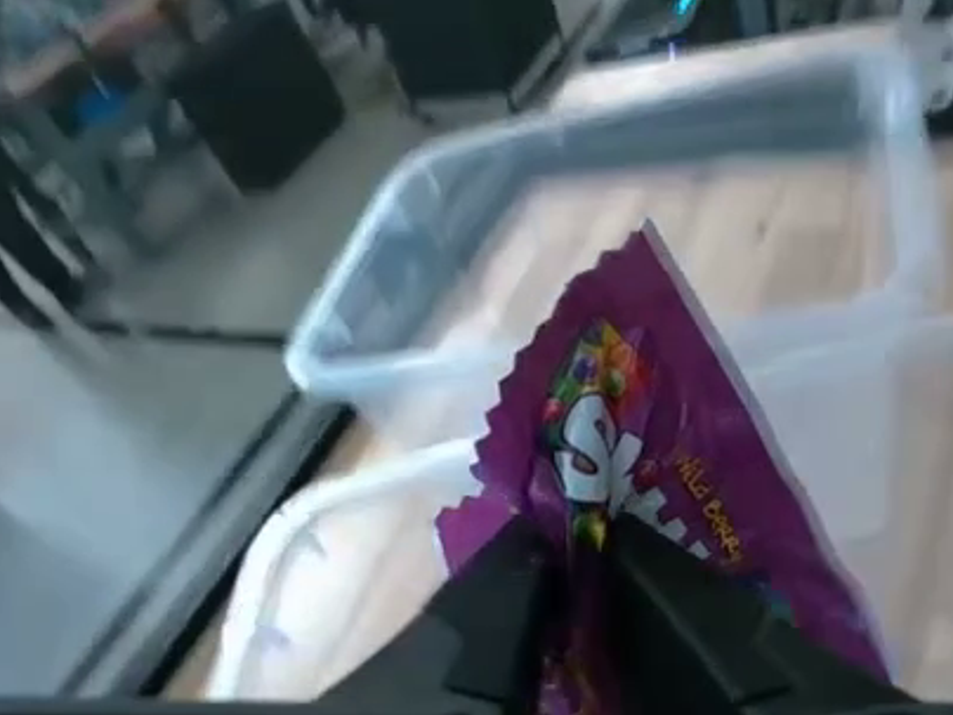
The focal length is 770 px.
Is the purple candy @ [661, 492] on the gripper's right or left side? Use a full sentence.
Relative to my fingers, the purple candy @ [661, 492] is on my right.
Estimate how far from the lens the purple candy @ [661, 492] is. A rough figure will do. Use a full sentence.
The camera sees the purple candy @ [661, 492] at a depth of 4 inches.
